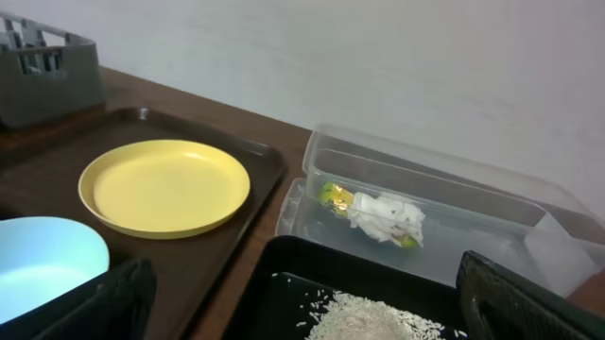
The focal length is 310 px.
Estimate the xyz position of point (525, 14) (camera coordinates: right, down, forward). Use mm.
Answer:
(338, -231, 455)

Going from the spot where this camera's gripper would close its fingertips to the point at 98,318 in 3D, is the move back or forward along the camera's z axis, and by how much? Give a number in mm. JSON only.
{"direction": "back", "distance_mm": 21}

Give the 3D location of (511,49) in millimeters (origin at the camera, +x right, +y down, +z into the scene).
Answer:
(334, -187, 477)

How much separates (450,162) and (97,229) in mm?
564

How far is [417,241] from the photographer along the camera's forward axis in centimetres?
35.6

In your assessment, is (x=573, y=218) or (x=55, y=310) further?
(x=573, y=218)

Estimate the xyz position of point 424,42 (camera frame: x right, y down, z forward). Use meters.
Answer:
(0.208, -0.210, 0.506)

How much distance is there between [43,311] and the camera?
0.207 ft

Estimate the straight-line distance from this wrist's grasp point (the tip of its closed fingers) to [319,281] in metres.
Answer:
0.220

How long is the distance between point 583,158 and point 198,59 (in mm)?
728

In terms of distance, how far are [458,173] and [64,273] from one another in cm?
60.2

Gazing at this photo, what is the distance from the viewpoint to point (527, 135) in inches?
20.60

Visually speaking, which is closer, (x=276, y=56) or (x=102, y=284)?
(x=102, y=284)

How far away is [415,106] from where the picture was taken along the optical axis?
553mm

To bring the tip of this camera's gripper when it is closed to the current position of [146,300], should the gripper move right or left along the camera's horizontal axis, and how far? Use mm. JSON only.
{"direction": "left", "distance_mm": 47}

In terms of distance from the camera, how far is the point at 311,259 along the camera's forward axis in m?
0.294

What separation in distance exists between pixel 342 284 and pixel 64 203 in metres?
0.300

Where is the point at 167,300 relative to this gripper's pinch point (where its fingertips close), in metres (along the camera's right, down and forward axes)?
(-0.110, 0.075, 0.159)

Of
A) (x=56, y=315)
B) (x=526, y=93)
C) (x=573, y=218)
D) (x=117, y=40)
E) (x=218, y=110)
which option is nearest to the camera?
(x=56, y=315)

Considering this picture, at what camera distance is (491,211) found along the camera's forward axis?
40.7cm

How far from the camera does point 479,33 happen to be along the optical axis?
480 millimetres

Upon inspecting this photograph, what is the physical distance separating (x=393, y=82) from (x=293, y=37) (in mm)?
199

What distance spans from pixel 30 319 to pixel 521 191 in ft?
2.248

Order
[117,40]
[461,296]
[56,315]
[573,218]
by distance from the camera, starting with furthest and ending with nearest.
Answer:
1. [117,40]
2. [573,218]
3. [461,296]
4. [56,315]

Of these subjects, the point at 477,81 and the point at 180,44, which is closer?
the point at 477,81

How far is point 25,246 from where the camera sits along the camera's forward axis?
24.0 cm

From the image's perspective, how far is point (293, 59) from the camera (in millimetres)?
577
